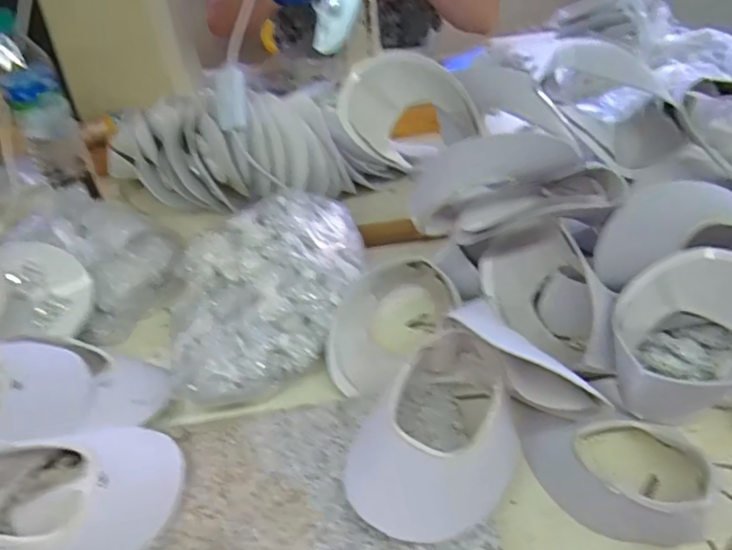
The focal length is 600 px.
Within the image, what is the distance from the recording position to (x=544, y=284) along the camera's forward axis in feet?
1.753

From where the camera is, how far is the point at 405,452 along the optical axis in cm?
40.9

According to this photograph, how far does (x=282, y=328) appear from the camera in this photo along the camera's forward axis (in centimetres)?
52.0

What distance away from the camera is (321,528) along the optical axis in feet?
1.312

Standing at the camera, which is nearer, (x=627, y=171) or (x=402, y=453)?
(x=402, y=453)

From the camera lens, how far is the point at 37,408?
0.465 meters

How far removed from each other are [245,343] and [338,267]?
11.6cm

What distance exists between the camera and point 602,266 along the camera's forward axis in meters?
0.487

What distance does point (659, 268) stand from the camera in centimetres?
47.1

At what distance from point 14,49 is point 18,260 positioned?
27.2 cm

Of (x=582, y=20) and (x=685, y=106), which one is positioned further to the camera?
(x=582, y=20)

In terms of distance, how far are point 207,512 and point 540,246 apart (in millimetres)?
350

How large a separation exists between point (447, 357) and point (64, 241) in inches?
15.32

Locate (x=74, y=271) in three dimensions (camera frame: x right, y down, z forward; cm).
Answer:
(-27.8, -0.4, 57.5)

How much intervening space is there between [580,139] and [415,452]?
12.79 inches

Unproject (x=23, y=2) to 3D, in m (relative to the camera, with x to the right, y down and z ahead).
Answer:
(-0.402, -0.320, 0.709)

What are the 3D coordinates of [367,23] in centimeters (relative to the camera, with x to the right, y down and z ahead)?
(0.2, -35.4, 84.8)

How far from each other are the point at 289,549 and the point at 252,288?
23.4cm

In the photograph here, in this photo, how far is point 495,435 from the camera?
1.350 feet

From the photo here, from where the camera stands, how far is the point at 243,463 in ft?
1.456

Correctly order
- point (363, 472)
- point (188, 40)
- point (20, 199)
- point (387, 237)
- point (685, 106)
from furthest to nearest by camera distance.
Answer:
point (188, 40), point (20, 199), point (387, 237), point (685, 106), point (363, 472)

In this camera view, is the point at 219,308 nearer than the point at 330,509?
No

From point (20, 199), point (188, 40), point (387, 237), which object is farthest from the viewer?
point (188, 40)
